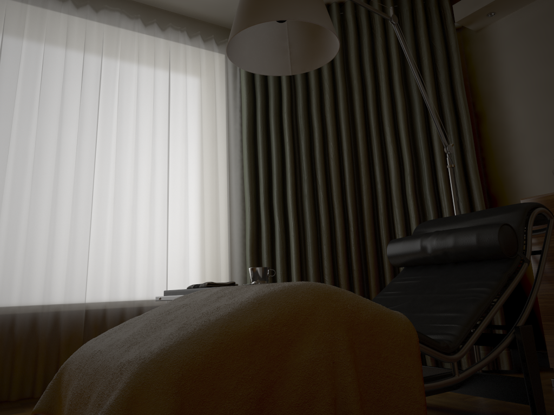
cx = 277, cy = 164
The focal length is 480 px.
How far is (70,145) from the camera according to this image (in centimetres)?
277

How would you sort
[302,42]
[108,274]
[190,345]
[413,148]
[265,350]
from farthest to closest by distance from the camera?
[413,148] > [108,274] > [302,42] > [265,350] > [190,345]

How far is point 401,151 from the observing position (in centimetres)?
313

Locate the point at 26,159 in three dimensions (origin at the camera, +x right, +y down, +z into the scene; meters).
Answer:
(-1.37, -0.03, 2.60)

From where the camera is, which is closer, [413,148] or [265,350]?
[265,350]

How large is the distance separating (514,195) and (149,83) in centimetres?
242

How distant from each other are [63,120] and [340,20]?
1956mm

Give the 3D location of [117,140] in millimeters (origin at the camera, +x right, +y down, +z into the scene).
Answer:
(-969, -148, 2896)

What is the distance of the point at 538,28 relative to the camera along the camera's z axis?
2935 mm

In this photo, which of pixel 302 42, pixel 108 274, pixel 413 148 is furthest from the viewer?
pixel 413 148

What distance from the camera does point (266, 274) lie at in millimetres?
2133

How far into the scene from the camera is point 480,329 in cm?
153

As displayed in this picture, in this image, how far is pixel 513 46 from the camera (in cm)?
306

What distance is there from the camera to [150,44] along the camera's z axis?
3207 mm

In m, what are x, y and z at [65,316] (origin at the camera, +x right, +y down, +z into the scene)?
(-1.10, 0.80, 2.50)

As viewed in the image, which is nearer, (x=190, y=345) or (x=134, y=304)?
(x=190, y=345)

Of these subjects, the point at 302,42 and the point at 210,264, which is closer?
the point at 302,42

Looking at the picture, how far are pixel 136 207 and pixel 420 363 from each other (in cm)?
200

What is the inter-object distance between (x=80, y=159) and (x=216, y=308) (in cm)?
190

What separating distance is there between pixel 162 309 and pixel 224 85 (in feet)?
7.45

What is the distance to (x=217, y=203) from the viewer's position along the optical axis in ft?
10.3

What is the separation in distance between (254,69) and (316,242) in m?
1.36

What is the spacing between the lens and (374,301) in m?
2.01
